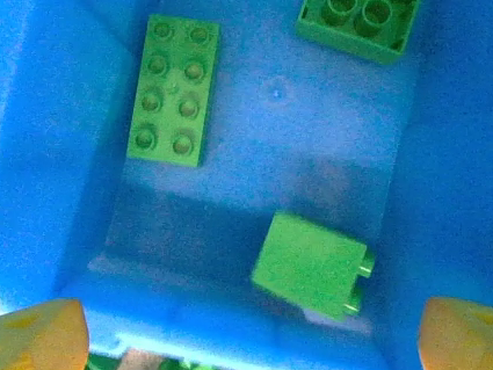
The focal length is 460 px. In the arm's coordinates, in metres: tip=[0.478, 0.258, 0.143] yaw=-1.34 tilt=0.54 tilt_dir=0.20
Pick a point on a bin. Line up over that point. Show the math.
Bin: at (476, 44)
Going straight down, the gripper lands at: (247, 249)
Offset right in the picture ≈ 0.082 m
Offset up in the picture ≈ 0.078 m
Picture right, in the arm's axes = (cos(yaw), sin(yaw)) = (cos(-1.34), sin(-1.34)) = (0.229, -0.973)
Picture up, in the arm's axes = (-sin(yaw), cos(yaw)) = (0.973, 0.229)
Move = offset right · picture right + offset up · picture up = 0.082 · (0.229, -0.973) + 0.078 · (0.973, 0.229) = (0.095, -0.062) m
New position = tip + move = (0.478, 0.258) + (0.095, -0.062) = (0.573, 0.196) m
Length of the move = √(0.095² + (-0.062)²) = 0.113 m
Lined up to begin with (within 0.02 m)? 0.113 ≥ 0.02, so no
